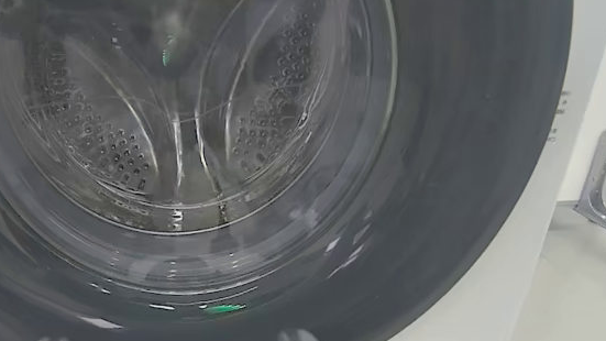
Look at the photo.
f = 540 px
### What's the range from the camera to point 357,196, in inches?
It's 17.4 inches away.

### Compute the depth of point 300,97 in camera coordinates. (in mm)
It's roughly 447 millimeters from the lens.

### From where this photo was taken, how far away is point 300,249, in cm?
It's about 45.1 centimeters away.

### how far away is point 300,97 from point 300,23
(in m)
They're about 0.053 meters apart.

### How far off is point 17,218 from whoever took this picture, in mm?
It's about 393 millimeters away.

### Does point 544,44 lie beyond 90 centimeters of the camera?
No

